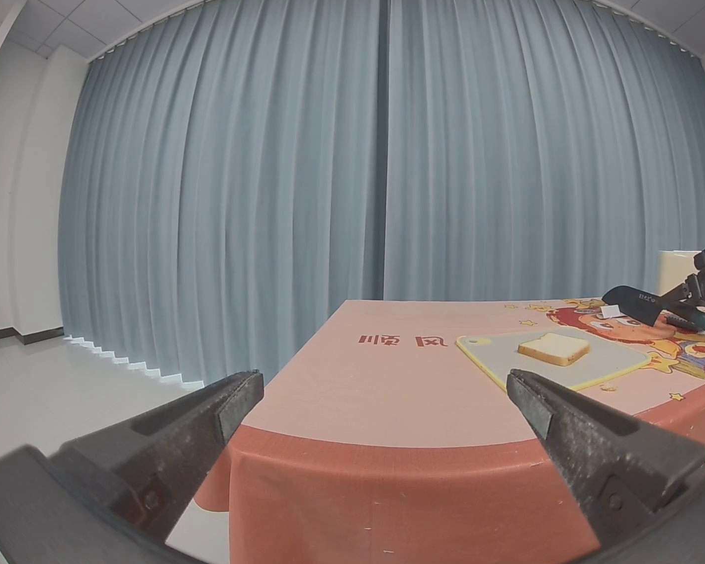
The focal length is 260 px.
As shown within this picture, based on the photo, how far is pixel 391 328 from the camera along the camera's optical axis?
0.484 metres

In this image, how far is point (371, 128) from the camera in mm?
1110

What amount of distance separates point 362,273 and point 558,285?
3.312ft

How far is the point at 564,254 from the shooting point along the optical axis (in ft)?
3.513

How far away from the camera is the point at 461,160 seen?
109.5 centimetres

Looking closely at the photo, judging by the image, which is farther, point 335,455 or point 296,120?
point 296,120

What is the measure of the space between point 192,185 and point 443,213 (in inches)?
55.78

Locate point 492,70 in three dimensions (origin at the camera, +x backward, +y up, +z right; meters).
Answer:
(-0.985, 1.126, 0.744)

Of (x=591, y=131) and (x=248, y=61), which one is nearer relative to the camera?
(x=591, y=131)

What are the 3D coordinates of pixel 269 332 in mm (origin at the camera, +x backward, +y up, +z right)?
(-1373, -278, -445)

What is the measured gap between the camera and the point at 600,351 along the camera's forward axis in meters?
0.278

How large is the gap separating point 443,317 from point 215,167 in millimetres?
1433

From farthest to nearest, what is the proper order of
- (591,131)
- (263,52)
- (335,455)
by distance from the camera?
(263,52), (591,131), (335,455)

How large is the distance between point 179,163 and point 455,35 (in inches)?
71.17

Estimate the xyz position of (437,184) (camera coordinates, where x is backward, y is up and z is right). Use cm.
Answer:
(-112.3, 45.5, 40.1)

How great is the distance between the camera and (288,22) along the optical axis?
1.121 m

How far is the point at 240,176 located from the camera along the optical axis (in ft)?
4.224

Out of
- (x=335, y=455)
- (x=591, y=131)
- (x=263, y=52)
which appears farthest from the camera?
(x=263, y=52)

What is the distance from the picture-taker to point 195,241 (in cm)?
136.3

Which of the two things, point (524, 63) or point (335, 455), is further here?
point (524, 63)

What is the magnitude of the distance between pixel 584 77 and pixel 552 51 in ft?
0.810

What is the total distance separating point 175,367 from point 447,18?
274.1 centimetres

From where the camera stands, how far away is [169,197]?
136.2cm
